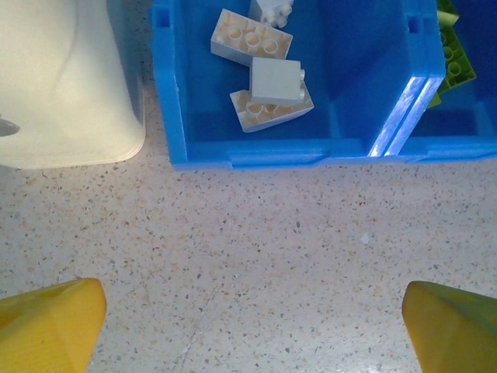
Please give the three-axis offset from the jaws to the white legos at (273, 81). Right 1.5 centimetres, up 3.9 centimetres and forward 17.6 centimetres.
